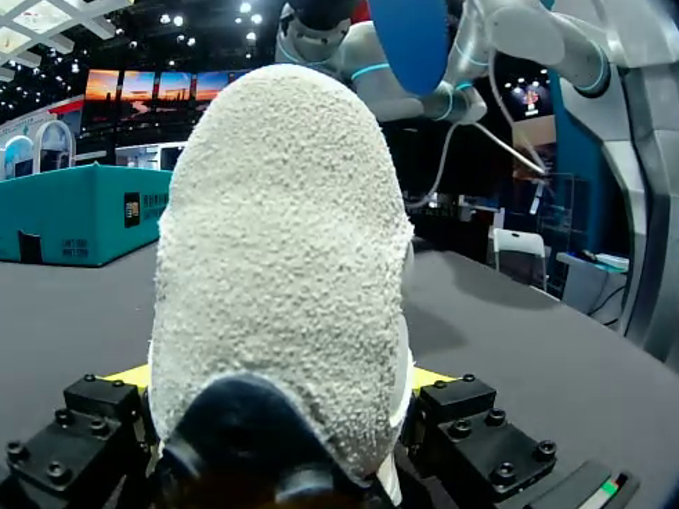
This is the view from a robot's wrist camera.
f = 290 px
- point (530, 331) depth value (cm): 23
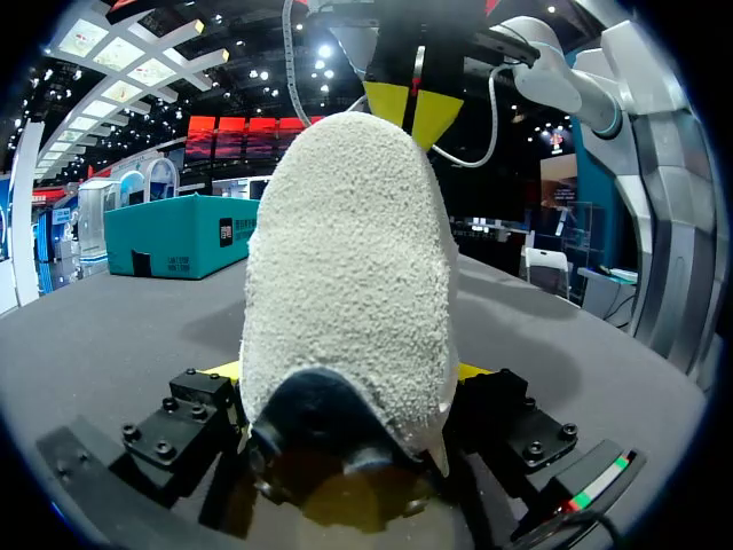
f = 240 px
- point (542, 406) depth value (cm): 10
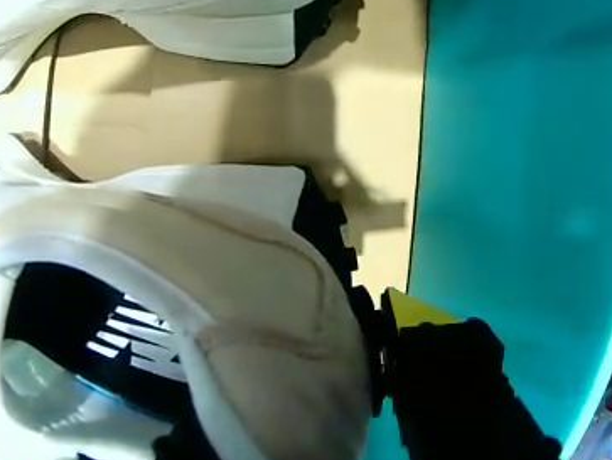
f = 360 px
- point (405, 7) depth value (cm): 16
